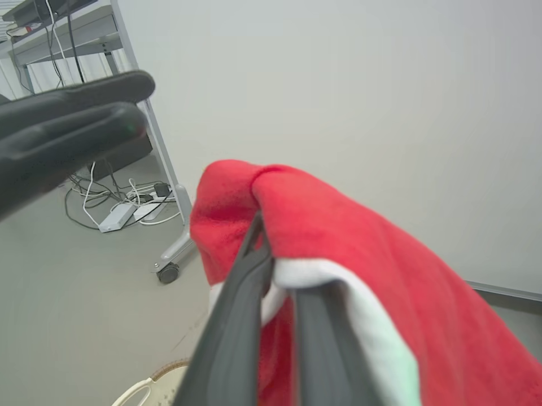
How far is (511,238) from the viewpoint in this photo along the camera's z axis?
491 millimetres

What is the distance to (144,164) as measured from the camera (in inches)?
77.88

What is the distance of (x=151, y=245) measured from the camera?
1054 millimetres

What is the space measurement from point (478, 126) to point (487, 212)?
0.551 ft

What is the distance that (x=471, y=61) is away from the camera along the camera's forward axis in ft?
1.29

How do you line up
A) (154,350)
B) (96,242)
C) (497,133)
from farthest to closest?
1. (96,242)
2. (154,350)
3. (497,133)

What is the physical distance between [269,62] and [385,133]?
0.27 metres

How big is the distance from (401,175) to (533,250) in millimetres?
280

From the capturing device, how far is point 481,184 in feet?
1.55

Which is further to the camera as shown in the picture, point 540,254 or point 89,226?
point 89,226

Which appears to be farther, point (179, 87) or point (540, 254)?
point (179, 87)

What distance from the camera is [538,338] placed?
1.707 feet

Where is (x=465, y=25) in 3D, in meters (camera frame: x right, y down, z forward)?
(0.282, -0.258, 0.376)

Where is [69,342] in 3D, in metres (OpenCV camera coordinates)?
(-0.530, 0.368, 0.725)

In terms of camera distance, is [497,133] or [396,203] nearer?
[497,133]

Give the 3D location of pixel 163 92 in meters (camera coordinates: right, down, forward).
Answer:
(-0.277, -0.287, 0.715)

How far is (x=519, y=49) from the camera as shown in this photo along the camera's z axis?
0.36 meters

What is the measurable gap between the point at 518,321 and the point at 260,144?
0.69m

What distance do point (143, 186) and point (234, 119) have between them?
103.4 cm

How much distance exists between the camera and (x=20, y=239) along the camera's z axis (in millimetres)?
1275

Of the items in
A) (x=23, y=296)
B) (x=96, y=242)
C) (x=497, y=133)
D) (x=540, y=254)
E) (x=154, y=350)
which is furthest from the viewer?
(x=96, y=242)

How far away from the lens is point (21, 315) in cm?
84.0

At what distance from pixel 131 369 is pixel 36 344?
33.0 centimetres
